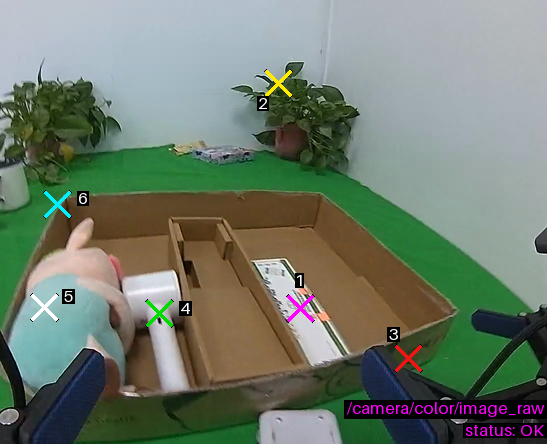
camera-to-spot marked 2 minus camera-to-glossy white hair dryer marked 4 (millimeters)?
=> 851 mm
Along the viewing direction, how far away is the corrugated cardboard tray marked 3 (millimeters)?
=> 279 mm
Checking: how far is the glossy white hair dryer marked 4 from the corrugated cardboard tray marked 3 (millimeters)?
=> 257 mm
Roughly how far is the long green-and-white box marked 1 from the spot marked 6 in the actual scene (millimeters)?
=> 590 mm
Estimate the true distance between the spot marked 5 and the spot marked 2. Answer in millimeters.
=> 1135 mm
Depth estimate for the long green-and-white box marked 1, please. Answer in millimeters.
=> 312 mm
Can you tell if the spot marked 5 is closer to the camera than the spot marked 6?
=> Yes
